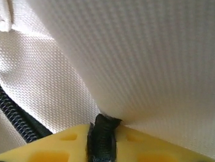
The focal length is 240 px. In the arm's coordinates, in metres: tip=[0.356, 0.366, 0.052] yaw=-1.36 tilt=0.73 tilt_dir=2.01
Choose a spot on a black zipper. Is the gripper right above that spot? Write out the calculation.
Black zipper: pixel (17, 118)
Where the gripper would land: (102, 136)
Gap right in the image ≈ -0.028 m
Gap up in the image ≈ 0.006 m
Image right, in the arm's axes = (cos(yaw), sin(yaw)) = (cos(-1.36), sin(-1.36)) = (0.209, -0.978)
Image up, in the arm's axes = (-sin(yaw), cos(yaw)) = (0.978, 0.209)
Move = gap right × image right + gap up × image up = -0.028 × (0.209, -0.978) + 0.006 × (0.978, 0.209) = (0.000, 0.029) m
New position = tip + move = (0.356, 0.366) + (0.000, 0.029) = (0.356, 0.395) m
Distance to move = √(0.000² + 0.029²) = 0.029 m
Lined up (within 0.02 m)? 0.029 ≥ 0.02, so no
